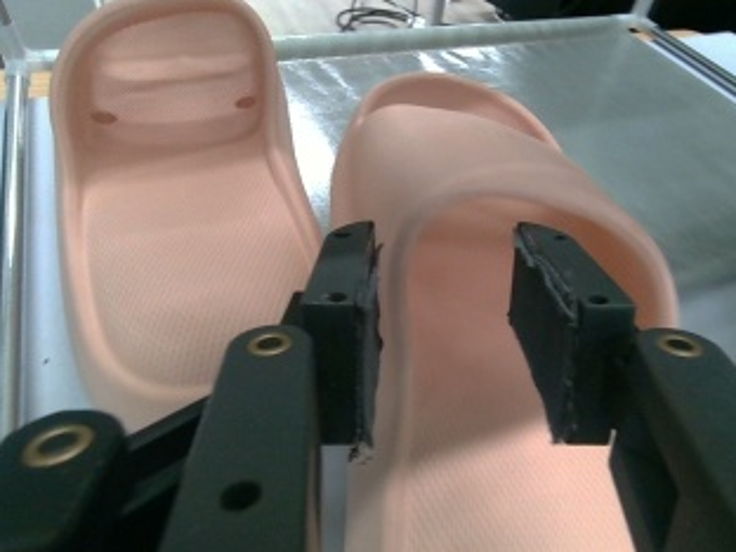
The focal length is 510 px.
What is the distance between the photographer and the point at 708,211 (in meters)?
0.266

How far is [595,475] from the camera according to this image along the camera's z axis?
0.118 m

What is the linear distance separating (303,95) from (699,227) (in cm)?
23.4

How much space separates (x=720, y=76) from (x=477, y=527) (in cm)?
42.3

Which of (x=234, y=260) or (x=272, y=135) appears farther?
(x=272, y=135)

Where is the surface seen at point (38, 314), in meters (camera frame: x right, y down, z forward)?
(-0.120, 0.014, 0.198)

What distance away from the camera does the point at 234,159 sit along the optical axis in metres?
0.220

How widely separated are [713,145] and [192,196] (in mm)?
316

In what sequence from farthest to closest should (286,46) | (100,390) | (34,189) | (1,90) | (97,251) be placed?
(286,46), (1,90), (34,189), (97,251), (100,390)

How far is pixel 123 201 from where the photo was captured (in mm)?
195

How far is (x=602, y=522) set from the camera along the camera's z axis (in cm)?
11.1

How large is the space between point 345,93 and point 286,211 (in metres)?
0.145

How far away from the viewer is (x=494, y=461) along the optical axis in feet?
0.395

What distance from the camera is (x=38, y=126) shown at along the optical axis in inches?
10.61

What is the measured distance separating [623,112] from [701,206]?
3.72 inches

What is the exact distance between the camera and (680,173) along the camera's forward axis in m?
0.288

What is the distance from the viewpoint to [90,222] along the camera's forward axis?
0.186m

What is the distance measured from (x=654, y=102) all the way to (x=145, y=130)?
0.324m

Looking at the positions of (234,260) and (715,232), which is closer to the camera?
(234,260)

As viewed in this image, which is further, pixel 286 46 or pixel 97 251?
pixel 286 46

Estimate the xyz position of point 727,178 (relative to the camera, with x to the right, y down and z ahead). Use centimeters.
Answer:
(21.6, -5.9, 28.8)

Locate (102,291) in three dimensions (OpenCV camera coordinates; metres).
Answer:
(-0.082, 0.005, 0.166)

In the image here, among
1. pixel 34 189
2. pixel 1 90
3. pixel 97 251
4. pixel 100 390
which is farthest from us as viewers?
pixel 1 90
